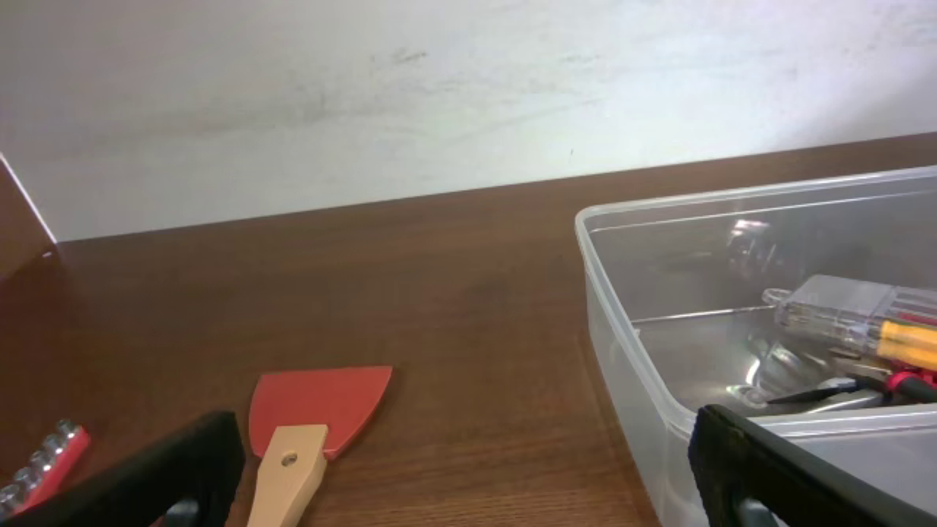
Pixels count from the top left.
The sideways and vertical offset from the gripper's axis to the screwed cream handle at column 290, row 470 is 10 cm left and 15 cm down.
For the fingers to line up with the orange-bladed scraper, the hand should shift 10 cm left.
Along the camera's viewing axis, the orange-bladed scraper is 32 cm out.
